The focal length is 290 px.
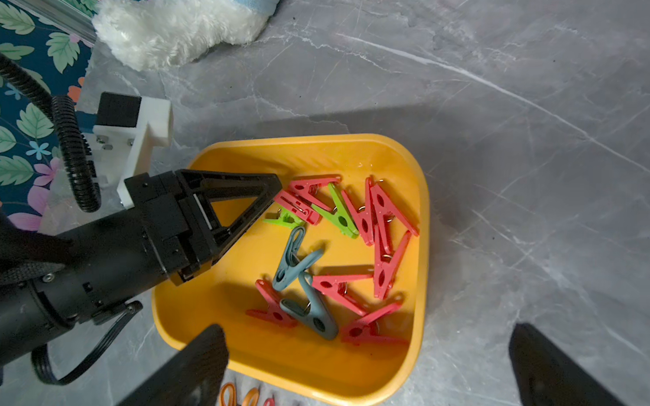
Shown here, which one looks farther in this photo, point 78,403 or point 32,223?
point 32,223

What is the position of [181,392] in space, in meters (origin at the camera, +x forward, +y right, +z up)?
(0.089, -0.038, -0.047)

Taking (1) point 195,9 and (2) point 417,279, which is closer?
(2) point 417,279

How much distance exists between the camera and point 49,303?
0.181 m

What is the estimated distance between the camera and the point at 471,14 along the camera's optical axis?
24.9cm

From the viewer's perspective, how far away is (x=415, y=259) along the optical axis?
238mm

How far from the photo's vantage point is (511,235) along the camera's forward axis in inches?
8.19

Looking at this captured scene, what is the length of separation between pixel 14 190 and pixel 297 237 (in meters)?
0.572

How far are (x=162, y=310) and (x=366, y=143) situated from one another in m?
0.220

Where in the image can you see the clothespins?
(347, 225)

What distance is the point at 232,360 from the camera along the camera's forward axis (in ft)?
0.766

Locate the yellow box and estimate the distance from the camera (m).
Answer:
(422, 236), 0.177 m

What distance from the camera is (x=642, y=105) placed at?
0.579 feet

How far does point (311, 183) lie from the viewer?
288 millimetres

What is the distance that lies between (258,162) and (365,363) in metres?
0.186

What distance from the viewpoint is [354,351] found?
0.780ft

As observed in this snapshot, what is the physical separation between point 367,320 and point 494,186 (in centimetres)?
14.2

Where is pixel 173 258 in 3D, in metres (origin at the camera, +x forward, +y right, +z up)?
(0.198, -0.093, -0.031)

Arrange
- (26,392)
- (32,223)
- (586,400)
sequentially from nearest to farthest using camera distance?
(586,400) → (26,392) → (32,223)
